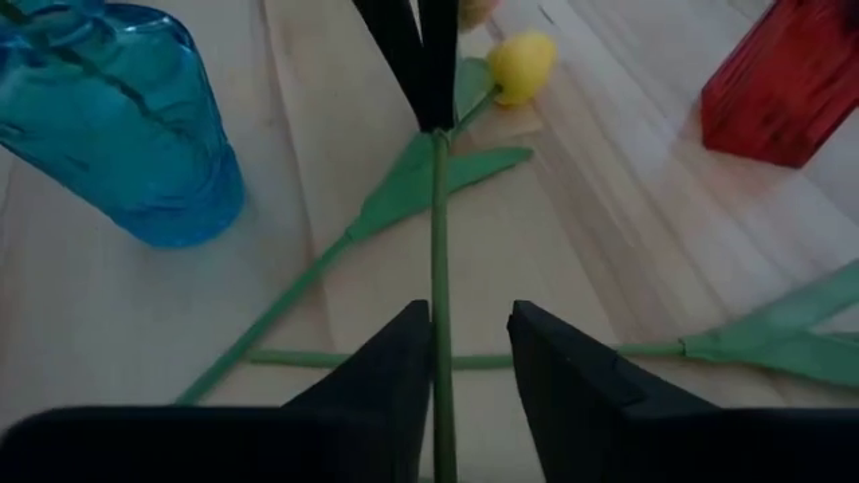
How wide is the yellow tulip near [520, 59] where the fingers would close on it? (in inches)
1.4in.
